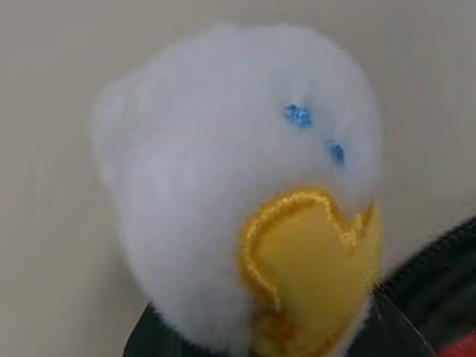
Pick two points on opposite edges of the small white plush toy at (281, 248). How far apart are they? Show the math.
Actual size ≈ 3.2 cm
Edge pixels: (143, 289), (380, 220)
Size in the image = √((380 - 143)² + (289 - 220)²) = 247 px
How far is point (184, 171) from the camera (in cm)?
6.2
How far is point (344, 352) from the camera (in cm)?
6.6
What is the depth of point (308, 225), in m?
0.061
